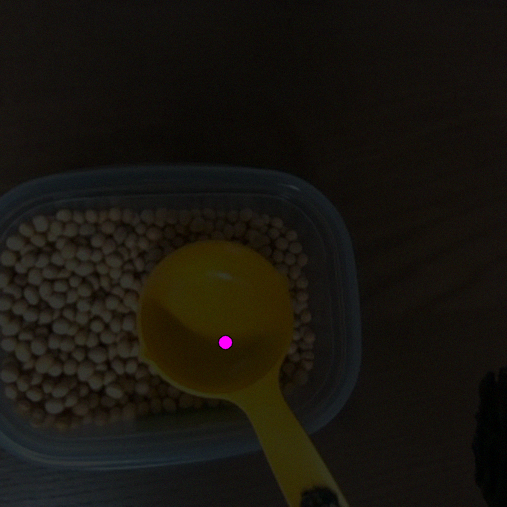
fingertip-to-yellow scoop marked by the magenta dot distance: 0.116 m
